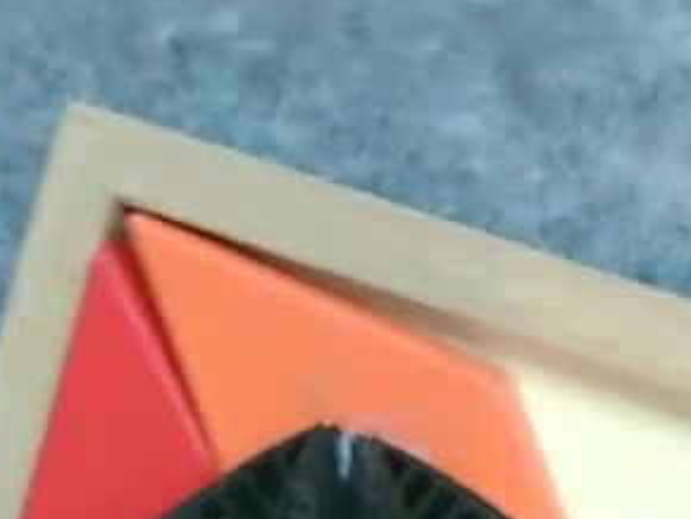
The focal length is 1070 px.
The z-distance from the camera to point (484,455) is 119 millimeters.
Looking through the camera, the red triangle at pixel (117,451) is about 128 millimeters away.
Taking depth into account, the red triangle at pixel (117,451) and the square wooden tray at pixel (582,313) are 56 millimeters apart.
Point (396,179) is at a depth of 128 millimeters.
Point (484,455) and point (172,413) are 36 millimeters apart.
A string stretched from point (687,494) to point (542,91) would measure 50 millimeters.
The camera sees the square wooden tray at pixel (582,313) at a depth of 118 millimeters.
